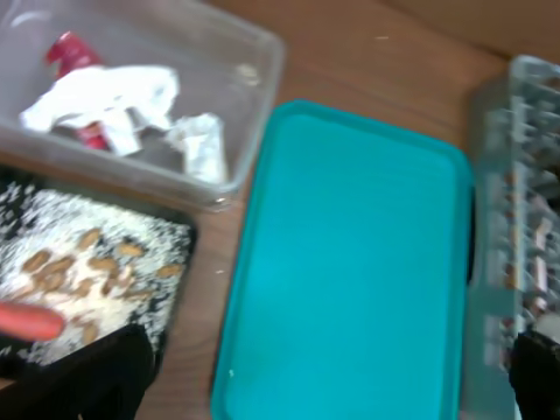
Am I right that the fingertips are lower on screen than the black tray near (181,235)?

yes

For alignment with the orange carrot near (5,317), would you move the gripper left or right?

left

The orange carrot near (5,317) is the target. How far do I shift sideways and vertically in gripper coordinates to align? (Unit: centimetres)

30.6 to the left, 17.2 down

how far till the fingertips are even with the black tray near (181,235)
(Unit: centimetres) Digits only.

30.7

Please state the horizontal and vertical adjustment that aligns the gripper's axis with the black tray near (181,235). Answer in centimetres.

17.4 to the left, 14.4 down

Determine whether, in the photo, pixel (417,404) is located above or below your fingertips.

below

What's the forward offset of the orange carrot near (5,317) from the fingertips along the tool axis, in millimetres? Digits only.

200

